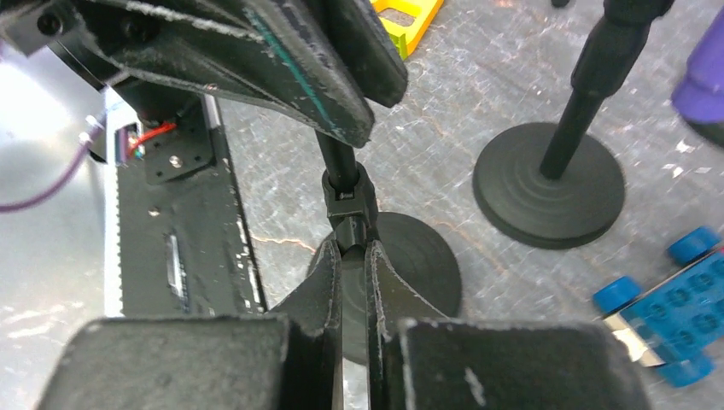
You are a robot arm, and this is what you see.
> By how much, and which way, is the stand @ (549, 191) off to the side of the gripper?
From here, 14.1cm to the right.
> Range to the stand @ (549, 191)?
27.1cm, roughly.
